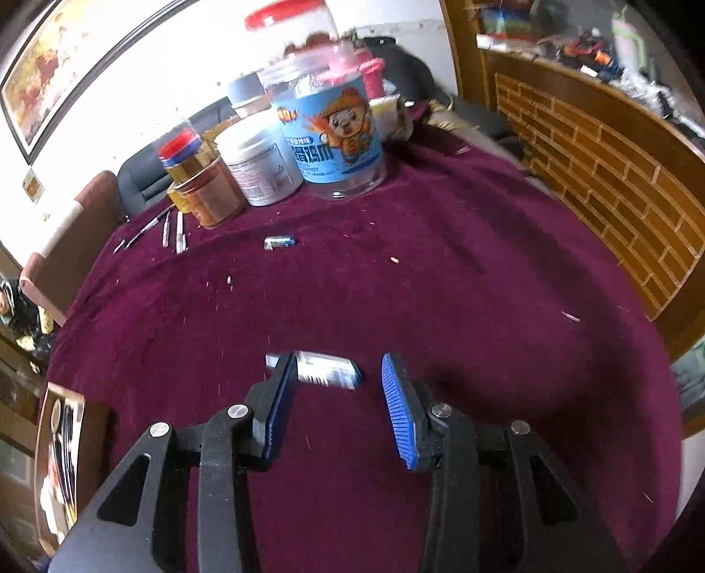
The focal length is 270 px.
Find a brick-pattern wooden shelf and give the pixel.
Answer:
(617, 176)

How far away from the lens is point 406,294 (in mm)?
195

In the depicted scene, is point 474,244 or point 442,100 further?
point 442,100

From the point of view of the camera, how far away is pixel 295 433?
0.510ft

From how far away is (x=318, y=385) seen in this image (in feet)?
0.564

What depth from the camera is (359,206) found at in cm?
26.9

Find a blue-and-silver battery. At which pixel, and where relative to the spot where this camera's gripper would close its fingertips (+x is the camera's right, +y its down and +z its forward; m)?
(328, 369), offset (-0.007, 0.015, 0.041)

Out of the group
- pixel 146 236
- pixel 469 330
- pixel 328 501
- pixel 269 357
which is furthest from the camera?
pixel 146 236

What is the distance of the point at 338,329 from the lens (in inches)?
7.65

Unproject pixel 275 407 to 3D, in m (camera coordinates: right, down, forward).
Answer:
(-0.021, 0.039, 0.082)

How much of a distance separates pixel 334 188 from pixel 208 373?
221mm

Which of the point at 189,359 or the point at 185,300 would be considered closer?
the point at 189,359

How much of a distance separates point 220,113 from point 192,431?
143.6cm

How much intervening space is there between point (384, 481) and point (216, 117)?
4.823ft

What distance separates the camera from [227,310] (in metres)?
0.238

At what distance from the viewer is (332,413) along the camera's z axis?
0.518 feet

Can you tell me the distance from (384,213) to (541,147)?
33.44 inches

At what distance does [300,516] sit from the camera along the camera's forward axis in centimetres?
12.0

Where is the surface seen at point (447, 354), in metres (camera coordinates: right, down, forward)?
(0.069, 0.041, 0.159)
